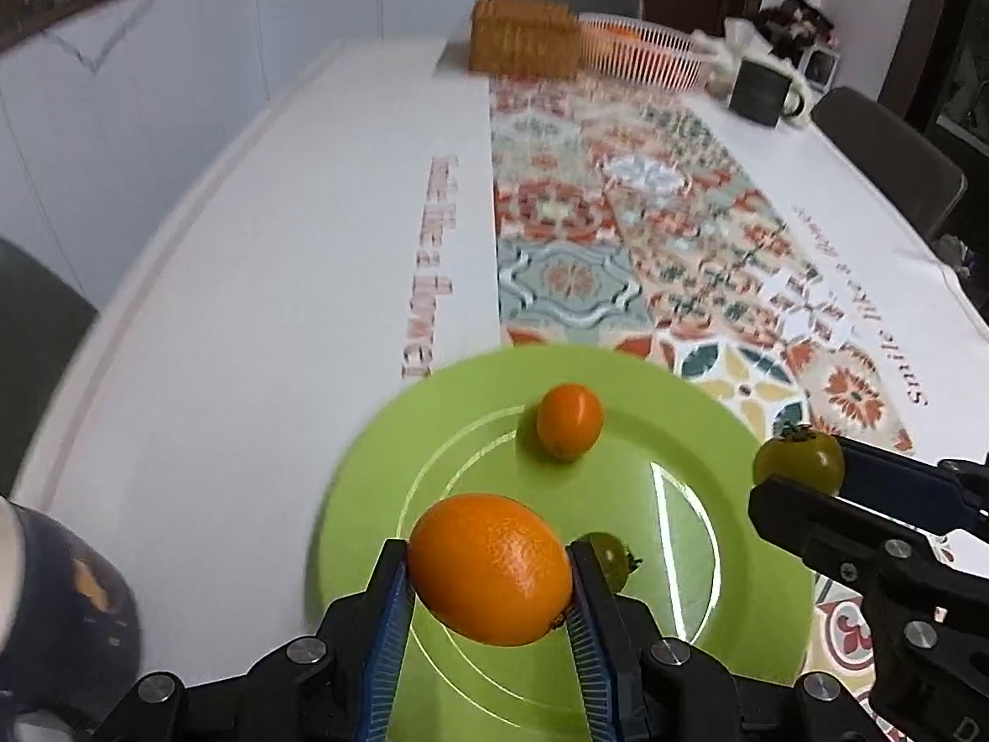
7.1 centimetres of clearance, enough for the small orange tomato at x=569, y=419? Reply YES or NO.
YES
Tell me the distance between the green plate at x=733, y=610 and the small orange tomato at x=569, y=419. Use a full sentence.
A straight line from the green plate at x=733, y=610 to the small orange tomato at x=569, y=419 would be 11.4 centimetres long.
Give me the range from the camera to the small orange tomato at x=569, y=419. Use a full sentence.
The depth of the small orange tomato at x=569, y=419 is 22.8 centimetres.
